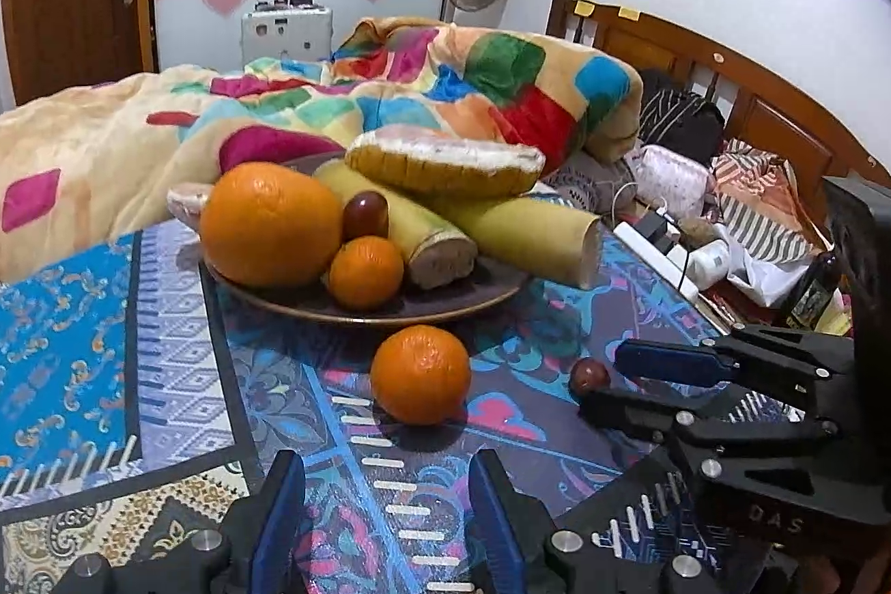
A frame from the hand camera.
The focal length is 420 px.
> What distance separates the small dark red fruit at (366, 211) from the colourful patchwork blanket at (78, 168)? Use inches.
~17.6in
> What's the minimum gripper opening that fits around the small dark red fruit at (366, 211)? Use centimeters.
Something like 2.0cm.
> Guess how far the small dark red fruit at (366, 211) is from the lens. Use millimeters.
Around 178mm.
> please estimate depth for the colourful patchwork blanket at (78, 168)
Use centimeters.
Its depth is about 37.0cm.
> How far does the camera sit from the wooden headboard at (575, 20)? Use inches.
I'd say 42.9in.
